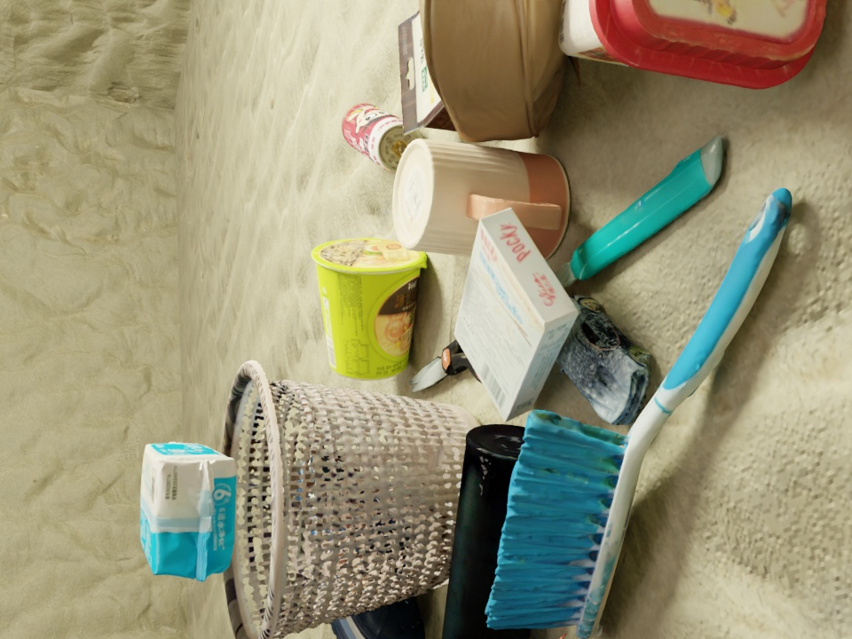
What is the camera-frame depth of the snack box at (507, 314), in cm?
55.7
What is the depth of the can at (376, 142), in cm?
86.7
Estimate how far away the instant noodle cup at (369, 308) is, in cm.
82.0
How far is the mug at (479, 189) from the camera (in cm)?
57.9
